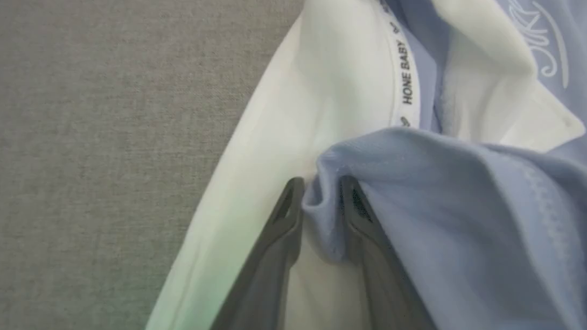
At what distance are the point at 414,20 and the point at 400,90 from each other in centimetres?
3.7

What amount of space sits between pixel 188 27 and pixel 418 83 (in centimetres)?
12.0

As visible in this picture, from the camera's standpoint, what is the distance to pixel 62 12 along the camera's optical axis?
0.502 ft

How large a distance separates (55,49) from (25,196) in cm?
8.0

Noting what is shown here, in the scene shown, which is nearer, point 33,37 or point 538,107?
point 538,107

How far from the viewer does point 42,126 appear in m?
0.127

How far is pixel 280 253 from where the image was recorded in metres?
0.072

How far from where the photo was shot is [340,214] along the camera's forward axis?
9.4cm

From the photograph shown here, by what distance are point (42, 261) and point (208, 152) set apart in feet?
0.255

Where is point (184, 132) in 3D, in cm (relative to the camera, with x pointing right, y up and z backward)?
(-4.8, 1.5, -12.1)

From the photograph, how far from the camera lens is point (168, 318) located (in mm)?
97

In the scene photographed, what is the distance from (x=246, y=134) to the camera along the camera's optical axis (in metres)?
0.117

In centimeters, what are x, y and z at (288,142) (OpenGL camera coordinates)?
(-0.2, 1.0, -11.5)

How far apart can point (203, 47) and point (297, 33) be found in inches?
1.90

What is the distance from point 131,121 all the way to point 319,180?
91 mm

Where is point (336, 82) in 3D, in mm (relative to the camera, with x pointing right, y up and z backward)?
(19, 36, -115)

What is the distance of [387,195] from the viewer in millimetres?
102

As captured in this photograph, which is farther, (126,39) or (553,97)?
(126,39)

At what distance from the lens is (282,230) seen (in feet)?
0.261

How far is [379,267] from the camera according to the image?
6.5cm

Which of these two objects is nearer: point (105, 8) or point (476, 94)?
point (476, 94)
